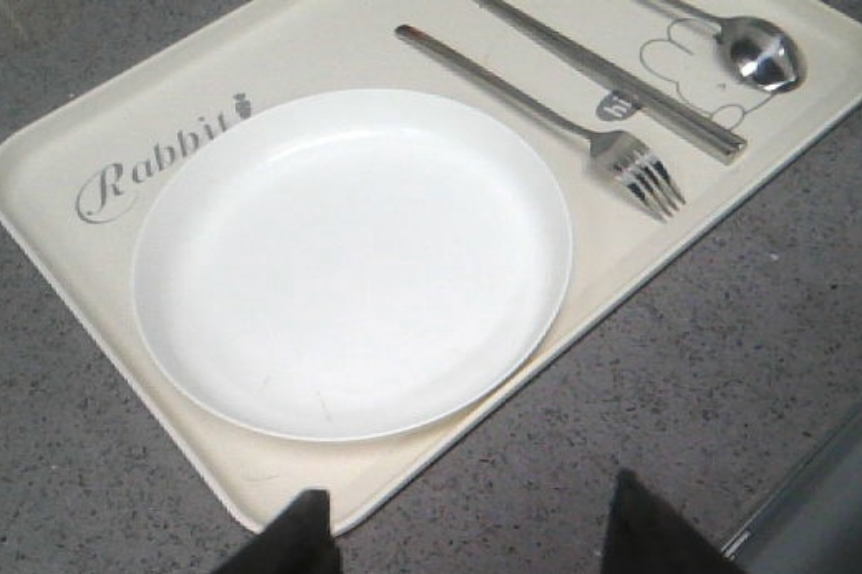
Is the tray at [72, 183] closer to the image's left edge than to its right edge?
Answer:
yes
A person stands in front of the camera, facing it. Which of their hands, left or right, is farther from the tray at [72, 183]?
Answer:
left
